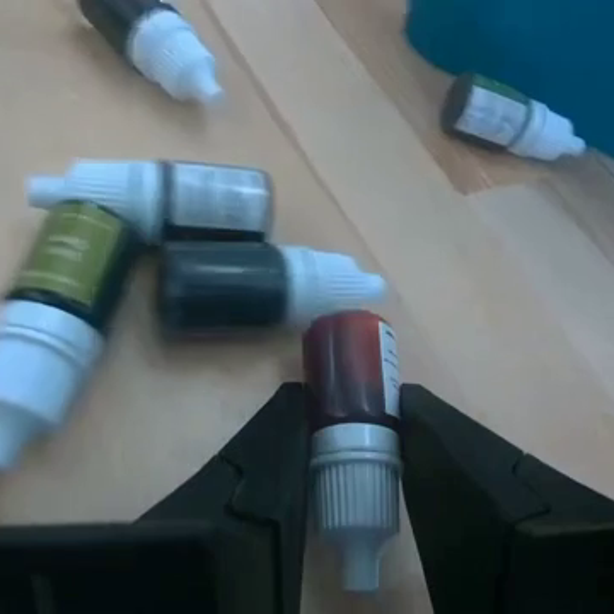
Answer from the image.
Which side should I shove the printed label at pixel [79, 237] from, left or right, so it slides out of the frame across the closer side edge?
Right

If a waterline drawn on the image rose steadily from its bottom edge, which of the bottle at pixel [48, 331] or the printed label at pixel [79, 237] would it reach first?
The bottle

